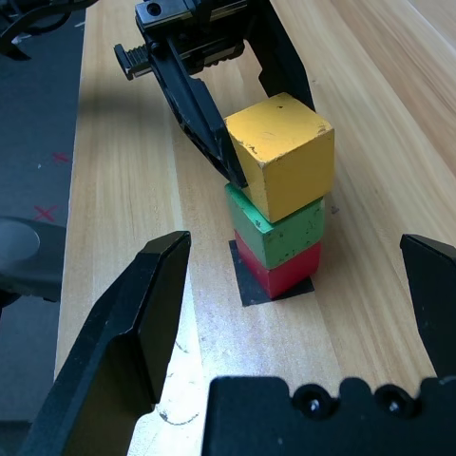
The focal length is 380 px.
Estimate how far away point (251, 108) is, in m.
0.191
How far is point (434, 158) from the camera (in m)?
0.310
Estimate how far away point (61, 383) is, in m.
0.068
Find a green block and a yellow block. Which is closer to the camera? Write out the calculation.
Green block: at (275, 242), depth: about 20.0 cm
Yellow block: at (283, 142), depth: about 16.9 cm
Comparison: 16.9 < 20.0
Closer: yellow block
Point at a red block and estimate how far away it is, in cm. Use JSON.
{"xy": [279, 279], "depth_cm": 23.4}
